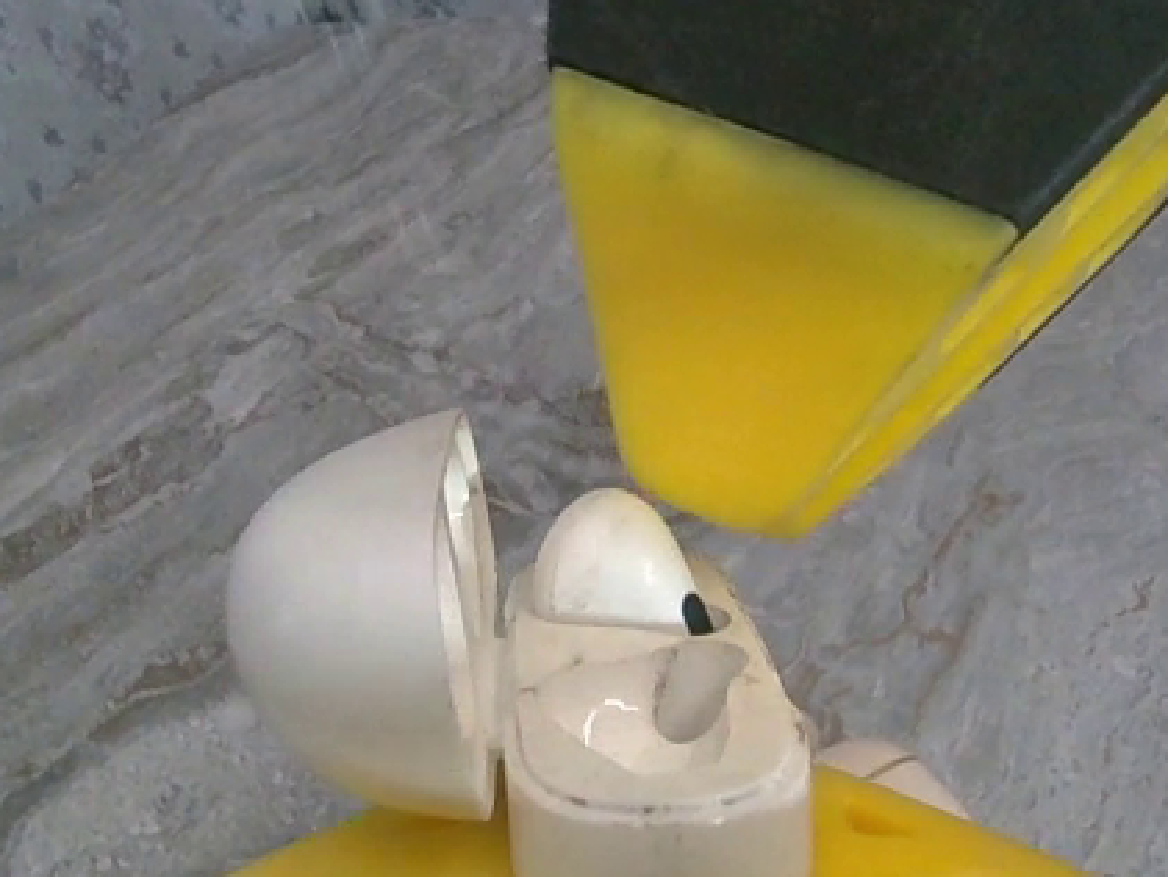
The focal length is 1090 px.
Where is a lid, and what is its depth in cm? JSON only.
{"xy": [364, 567], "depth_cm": 6.7}
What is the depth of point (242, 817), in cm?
27.5
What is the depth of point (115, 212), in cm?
56.3
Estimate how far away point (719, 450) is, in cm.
9.0
